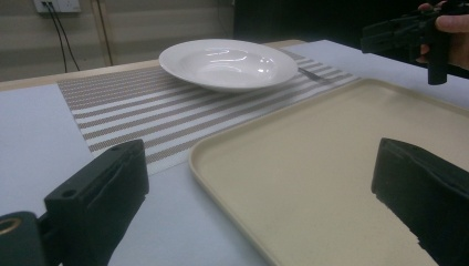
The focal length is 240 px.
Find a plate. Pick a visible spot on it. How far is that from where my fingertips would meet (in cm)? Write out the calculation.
Where the fingertips would meet: at (256, 146), depth ≈ 11.2 cm
Plate: at (230, 65), depth ≈ 42.2 cm
Ahead = object depth - fingertip depth = 42.2 - 11.2 = 31.0 cm
Right of the fingertips ≈ -1.6 cm
Down from the fingertips ≈ -12.4 cm
Distance = √(ahead² + right² + down²) = √(31.0² + (-1.6)² + (-12.4)²) = 33.4 cm
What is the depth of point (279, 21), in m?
1.257
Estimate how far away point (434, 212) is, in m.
0.064
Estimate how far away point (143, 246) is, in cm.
15.5
